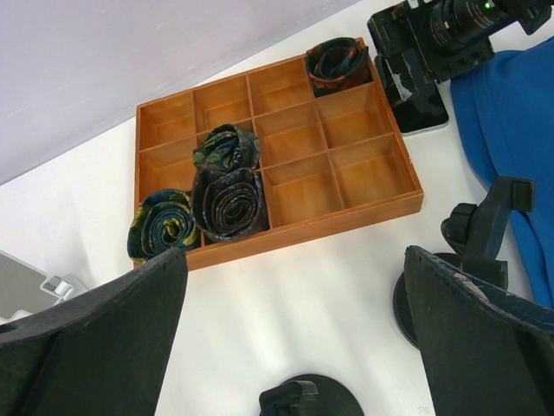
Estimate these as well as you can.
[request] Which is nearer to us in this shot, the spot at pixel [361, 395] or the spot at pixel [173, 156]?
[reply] That's the spot at pixel [361, 395].
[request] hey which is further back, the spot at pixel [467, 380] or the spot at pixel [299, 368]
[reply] The spot at pixel [299, 368], I'd say.
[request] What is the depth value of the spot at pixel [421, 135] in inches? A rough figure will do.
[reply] Roughly 19 inches.
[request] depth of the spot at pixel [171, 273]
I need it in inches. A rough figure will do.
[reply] About 5 inches from the camera.
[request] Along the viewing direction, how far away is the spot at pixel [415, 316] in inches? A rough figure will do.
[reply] Roughly 5 inches from the viewpoint.
